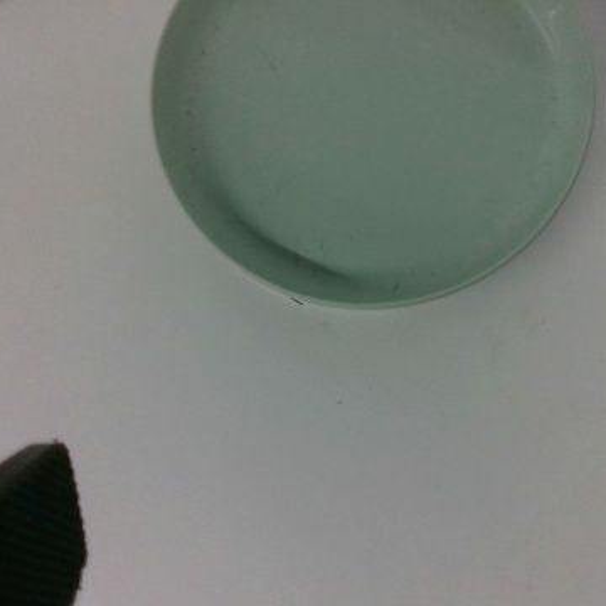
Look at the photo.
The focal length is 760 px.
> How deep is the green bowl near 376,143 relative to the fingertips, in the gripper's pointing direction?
roughly 0.231 m
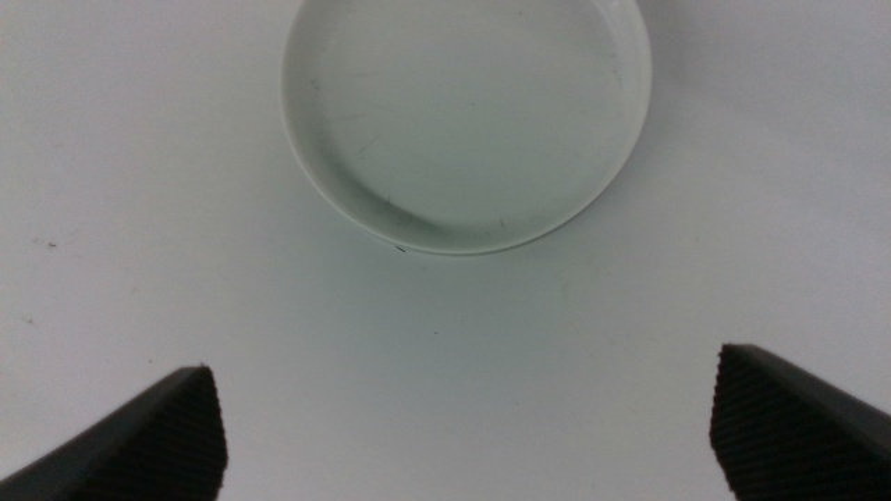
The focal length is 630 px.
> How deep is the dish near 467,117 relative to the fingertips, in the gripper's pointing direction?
roughly 0.231 m
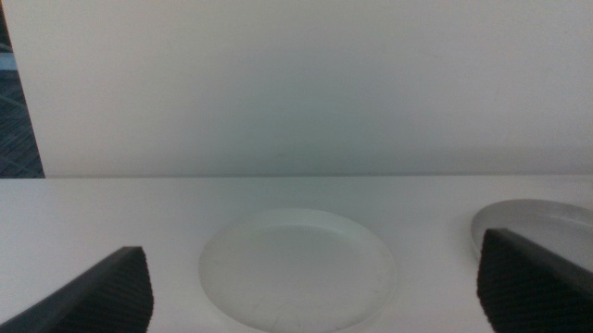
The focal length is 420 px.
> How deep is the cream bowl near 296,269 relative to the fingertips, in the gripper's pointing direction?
roughly 0.242 m
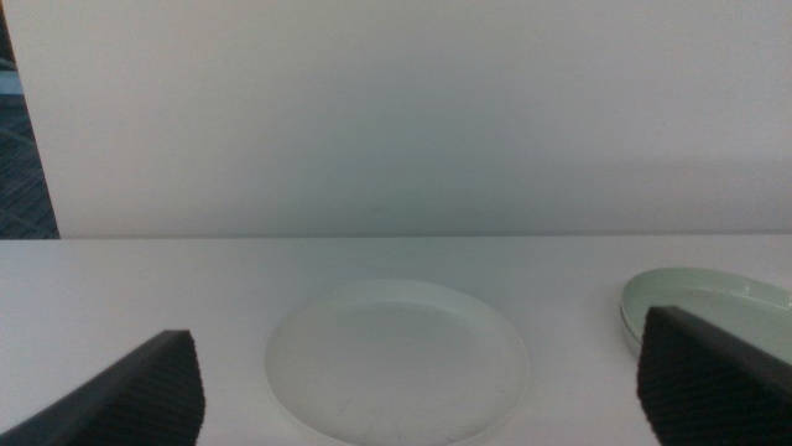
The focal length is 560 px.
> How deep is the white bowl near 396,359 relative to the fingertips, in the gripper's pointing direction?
roughly 0.245 m
